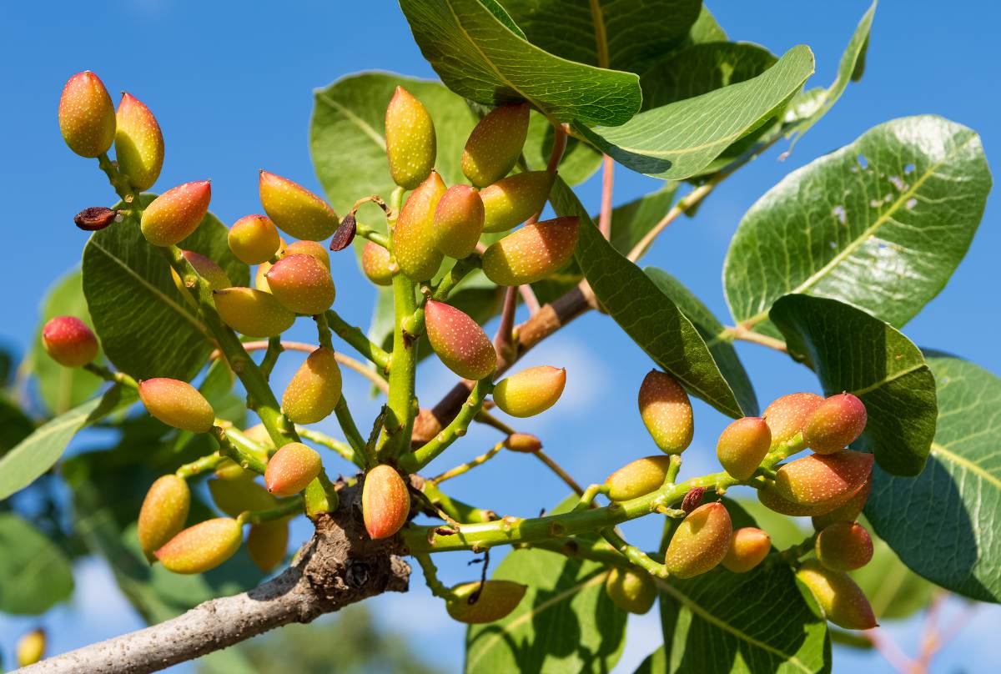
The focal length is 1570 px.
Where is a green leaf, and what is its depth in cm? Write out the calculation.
Position in the image: (864, 223)
Opposite edges: (726, 291), (986, 161)
Span in pixels = √((986 - 726)² + (291 - 161)²) = 291 px
Actual span ≈ 6.5 cm
Distance from the camera = focal length · actual span / span in pixels = 1570 · 6.5 / 291 = 35.1 cm
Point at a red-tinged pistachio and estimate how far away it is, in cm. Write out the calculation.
Position in the image: (419, 230)
Opposite edges: (412, 279), (431, 171)
Span in pixels = √((431 - 412)² + (279 - 171)²) = 110 px
Actual span ≈ 2.0 cm
Distance from the camera = focal length · actual span / span in pixels = 1570 · 2.0 / 110 = 28.5 cm
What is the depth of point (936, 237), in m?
0.347
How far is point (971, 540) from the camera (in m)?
0.325
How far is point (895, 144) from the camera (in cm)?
34.8
